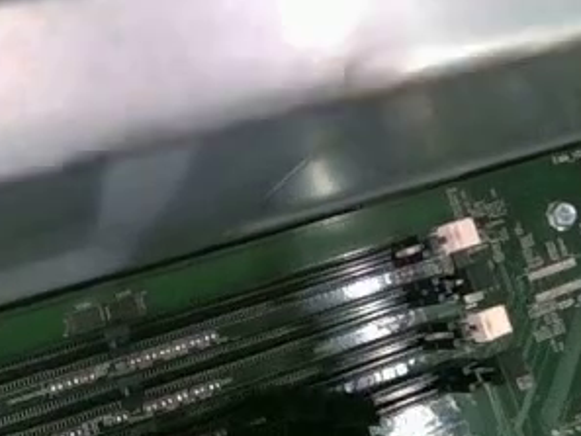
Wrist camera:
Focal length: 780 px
From the camera, how far is the point at x=188, y=407?
17.5 cm.
How far off is the point at x=116, y=397 from the point at x=188, y=407?
1.6 cm.
Estimate, in the real 3D scene, the distance from the point at x=268, y=393 to the point at x=560, y=393.
7.6 cm.
